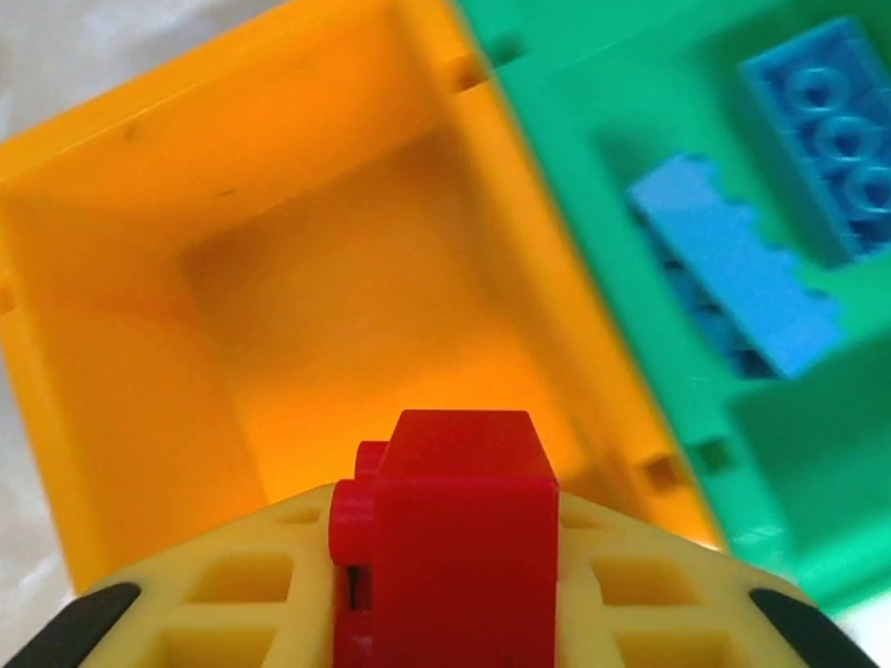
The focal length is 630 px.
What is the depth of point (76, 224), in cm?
16.2
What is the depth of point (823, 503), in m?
0.159
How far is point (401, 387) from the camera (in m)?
0.200
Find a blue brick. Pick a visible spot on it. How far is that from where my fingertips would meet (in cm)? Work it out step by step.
Where the fingertips would meet: pixel (443, 520), depth: about 9.4 cm
Blue brick: pixel (739, 287), depth: about 15.9 cm
Ahead = object depth - fingertip depth = 15.9 - 9.4 = 6.5 cm
Right of the fingertips: about 7.7 cm
Down from the fingertips: about -3.5 cm
Distance = sqrt(ahead^2 + right^2 + down^2) = sqrt(6.5^2 + 7.7^2 + (-3.5)^2) = 10.7 cm
